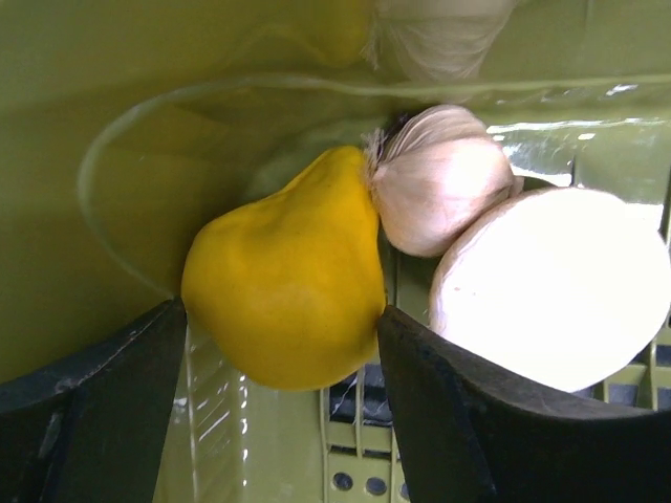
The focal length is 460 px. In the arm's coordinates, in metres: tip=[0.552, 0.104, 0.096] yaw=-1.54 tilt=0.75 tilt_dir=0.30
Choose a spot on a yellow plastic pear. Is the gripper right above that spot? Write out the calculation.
Yellow plastic pear: pixel (282, 272)
Going straight down, the gripper lands at: (279, 312)
Error right in the image ≈ 0.004 m
Error up in the image ≈ 0.016 m
Image right, in the arm's axes = (cos(yaw), sin(yaw)) = (cos(-1.54), sin(-1.54)) = (0.031, -1.000)
Image up, in the arm's axes = (-sin(yaw), cos(yaw)) = (1.000, 0.031)
Move = error right × image right + error up × image up = 0.004 × (0.031, -1.000) + 0.016 × (1.000, 0.031) = (0.016, -0.004) m
Target = tip + move = (0.552, 0.104) + (0.016, -0.004) = (0.568, 0.100) m
Distance to move = √(0.016² + (-0.004)²) = 0.016 m
Lined up (within 0.02 m)? 0.016 < 0.02, so yes
